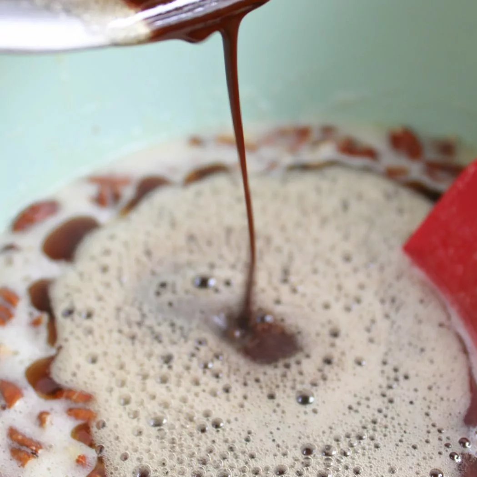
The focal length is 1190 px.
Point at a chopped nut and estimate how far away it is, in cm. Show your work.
Pixel: (34, 214)
Opposite edges: (12, 227), (57, 203)
Size in pixels = √((57 - 12)² + (227 - 203)²) = 51 px
Real size ≈ 1.5 cm
Depth = focal length · real size / size in pixels = 1190 · 1.5 / 51 = 35.0 cm
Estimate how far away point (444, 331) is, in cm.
31.7
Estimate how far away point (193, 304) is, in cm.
32.4
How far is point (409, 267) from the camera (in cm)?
33.3
